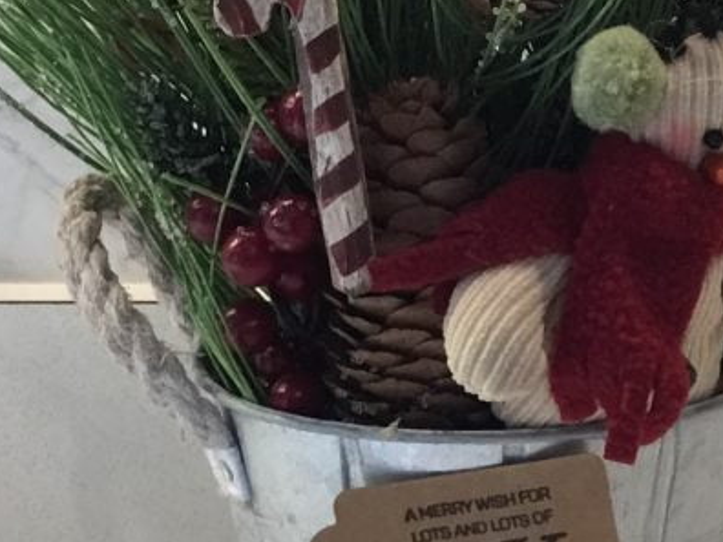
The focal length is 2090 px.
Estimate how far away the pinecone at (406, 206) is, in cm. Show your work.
Edges: (417, 76), (410, 429)
Actual span ≈ 9.5 cm
Apparent span = √((417 − 410)² + (429 − 76)²) = 353 px
Distance = focal length × actual span / apparent span = 2090 × 9.5 / 353 = 56.2 cm
